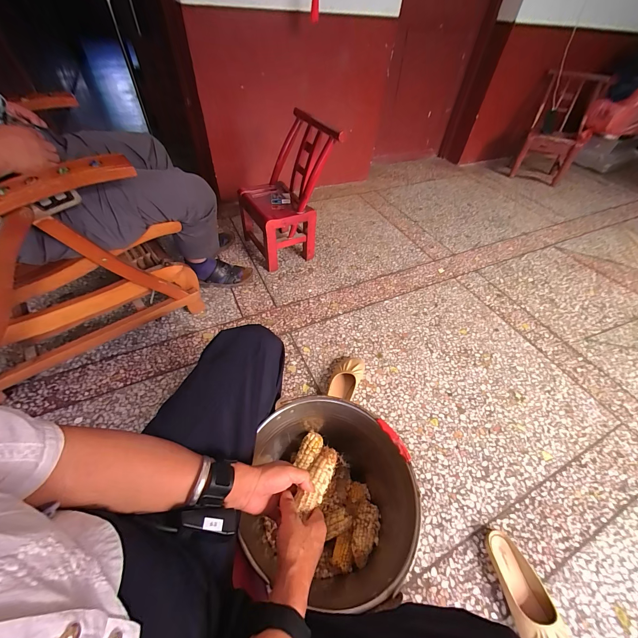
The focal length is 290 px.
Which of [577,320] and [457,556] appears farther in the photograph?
[577,320]

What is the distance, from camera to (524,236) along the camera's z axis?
1.66 m

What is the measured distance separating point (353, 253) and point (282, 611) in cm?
135.8

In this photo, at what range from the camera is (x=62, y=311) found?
815 millimetres

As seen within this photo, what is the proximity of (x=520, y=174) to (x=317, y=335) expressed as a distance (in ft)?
6.92

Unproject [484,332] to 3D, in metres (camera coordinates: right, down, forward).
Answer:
(0.669, 0.055, 1.169)

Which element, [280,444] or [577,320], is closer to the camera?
[280,444]

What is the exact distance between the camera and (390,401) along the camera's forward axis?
3.144 ft

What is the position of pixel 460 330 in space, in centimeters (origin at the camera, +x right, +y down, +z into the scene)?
(57.1, 4.8, 116.9)

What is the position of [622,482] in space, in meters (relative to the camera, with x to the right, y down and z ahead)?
(0.870, 0.467, 0.828)

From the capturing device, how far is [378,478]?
2.458 feet

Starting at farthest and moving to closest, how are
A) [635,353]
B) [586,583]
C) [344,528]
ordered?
[635,353]
[586,583]
[344,528]

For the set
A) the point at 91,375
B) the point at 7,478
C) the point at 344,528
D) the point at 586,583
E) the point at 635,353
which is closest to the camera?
the point at 7,478

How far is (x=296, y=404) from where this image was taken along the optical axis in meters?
0.62

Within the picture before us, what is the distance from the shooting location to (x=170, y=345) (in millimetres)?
1048

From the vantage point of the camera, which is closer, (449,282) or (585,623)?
(585,623)

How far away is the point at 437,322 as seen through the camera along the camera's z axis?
119.8 centimetres

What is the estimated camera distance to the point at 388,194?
1881mm

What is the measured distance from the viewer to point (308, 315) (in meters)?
1.19

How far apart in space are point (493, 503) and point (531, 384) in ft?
1.51

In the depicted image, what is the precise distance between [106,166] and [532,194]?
241.5 centimetres

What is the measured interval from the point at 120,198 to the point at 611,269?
2143 mm

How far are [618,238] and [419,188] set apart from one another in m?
1.17
